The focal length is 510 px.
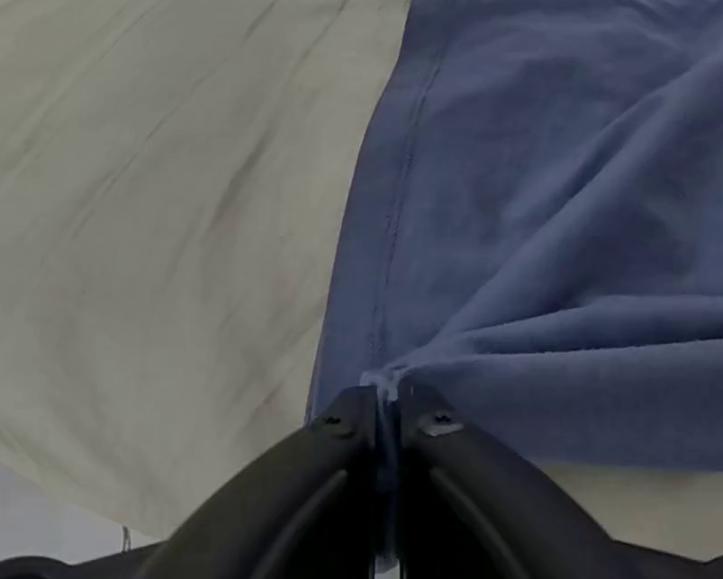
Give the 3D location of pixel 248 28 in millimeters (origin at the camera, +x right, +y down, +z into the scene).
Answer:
(-54, -118, 211)

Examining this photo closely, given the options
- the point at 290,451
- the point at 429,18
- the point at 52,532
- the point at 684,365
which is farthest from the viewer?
the point at 429,18

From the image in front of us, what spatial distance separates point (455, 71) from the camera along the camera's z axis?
188mm

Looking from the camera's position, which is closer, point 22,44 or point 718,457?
point 718,457

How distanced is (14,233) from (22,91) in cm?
8.9

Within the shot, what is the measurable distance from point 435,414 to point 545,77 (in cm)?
14.9

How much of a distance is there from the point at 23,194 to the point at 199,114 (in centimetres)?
8.8

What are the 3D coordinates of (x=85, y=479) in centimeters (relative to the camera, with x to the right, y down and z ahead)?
(-9.0, 6.7, 15.0)

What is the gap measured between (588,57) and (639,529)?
0.586 ft

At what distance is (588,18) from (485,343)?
0.159 metres

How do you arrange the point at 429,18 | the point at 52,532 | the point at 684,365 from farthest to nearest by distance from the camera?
the point at 429,18
the point at 52,532
the point at 684,365

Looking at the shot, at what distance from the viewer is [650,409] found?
0.126 metres

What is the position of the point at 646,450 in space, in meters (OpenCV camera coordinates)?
(0.078, 0.049, 0.128)

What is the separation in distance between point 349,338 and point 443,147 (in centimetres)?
7.6

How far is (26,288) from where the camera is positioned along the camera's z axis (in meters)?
0.174

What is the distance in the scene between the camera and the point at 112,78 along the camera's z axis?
0.209m

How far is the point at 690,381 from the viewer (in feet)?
0.403

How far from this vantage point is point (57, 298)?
172 mm

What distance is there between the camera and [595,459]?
0.132 meters

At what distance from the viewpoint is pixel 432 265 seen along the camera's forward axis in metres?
0.162

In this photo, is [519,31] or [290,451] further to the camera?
[519,31]

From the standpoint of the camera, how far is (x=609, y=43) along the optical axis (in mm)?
185

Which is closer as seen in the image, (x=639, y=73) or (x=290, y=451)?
(x=290, y=451)
